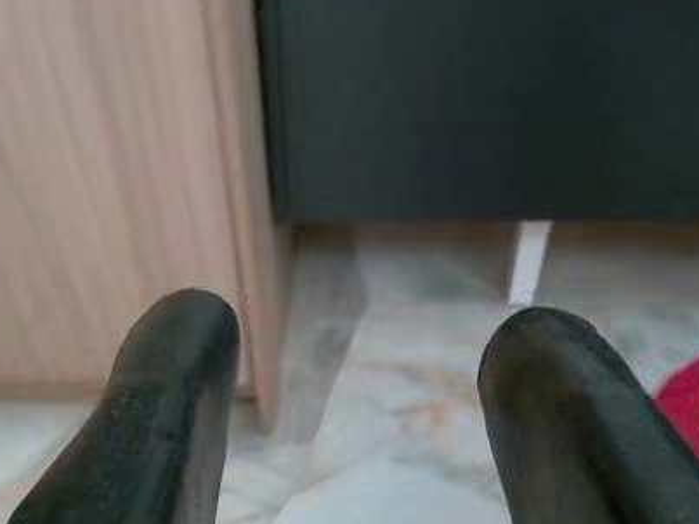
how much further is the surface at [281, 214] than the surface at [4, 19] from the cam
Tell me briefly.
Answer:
The surface at [281, 214] is farther by 0.322 m.
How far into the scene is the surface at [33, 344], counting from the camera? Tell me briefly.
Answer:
Roughly 0.809 m from the viewpoint.
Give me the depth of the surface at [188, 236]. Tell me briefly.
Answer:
About 0.715 m.
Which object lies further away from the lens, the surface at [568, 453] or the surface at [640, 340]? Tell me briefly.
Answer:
The surface at [640, 340], by depth.
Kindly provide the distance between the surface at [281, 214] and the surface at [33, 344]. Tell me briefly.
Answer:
That's roughly 0.342 m.
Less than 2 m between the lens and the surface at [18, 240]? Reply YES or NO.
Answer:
YES
